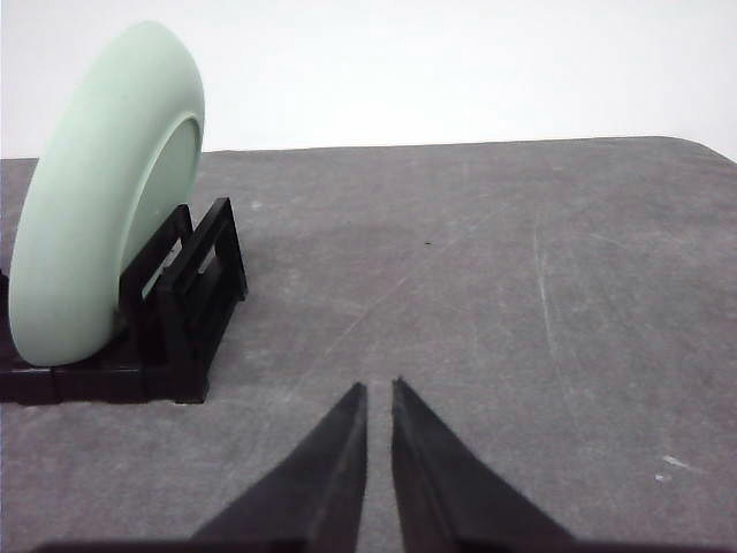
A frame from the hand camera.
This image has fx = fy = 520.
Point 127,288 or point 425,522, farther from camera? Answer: Point 127,288.
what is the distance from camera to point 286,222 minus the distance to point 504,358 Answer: 179 millimetres.
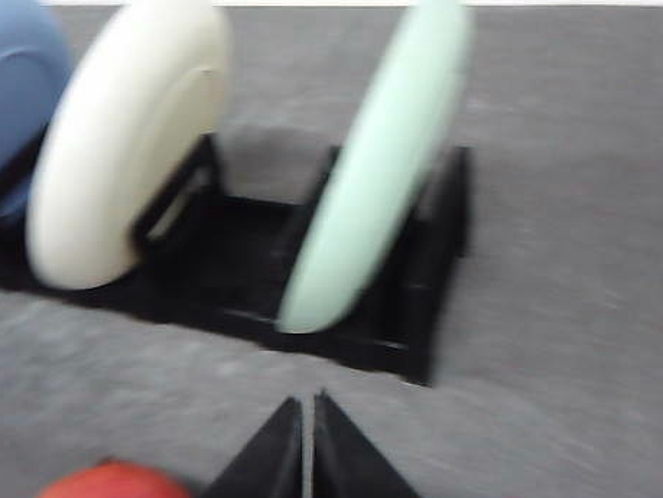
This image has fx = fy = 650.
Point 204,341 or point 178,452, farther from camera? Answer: Point 204,341.
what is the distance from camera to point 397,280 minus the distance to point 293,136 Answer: -225 millimetres.
